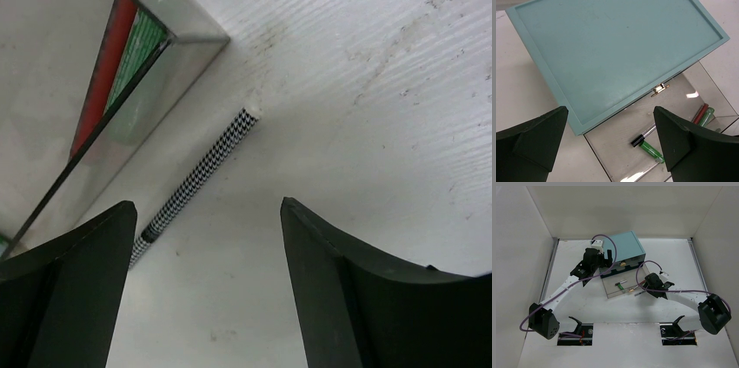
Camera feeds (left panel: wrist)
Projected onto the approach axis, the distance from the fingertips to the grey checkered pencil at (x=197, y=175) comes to 26 mm.
